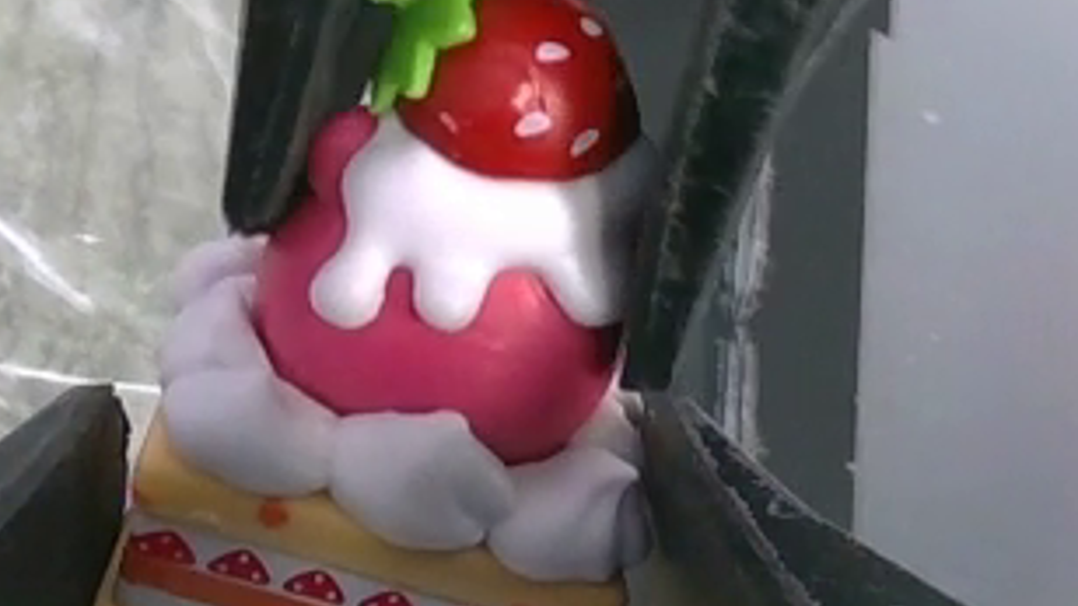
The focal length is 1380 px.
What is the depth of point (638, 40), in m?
0.41
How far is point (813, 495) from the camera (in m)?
0.41
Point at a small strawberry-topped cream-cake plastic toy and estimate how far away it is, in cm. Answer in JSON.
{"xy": [390, 530], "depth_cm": 12.2}
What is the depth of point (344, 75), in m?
0.12
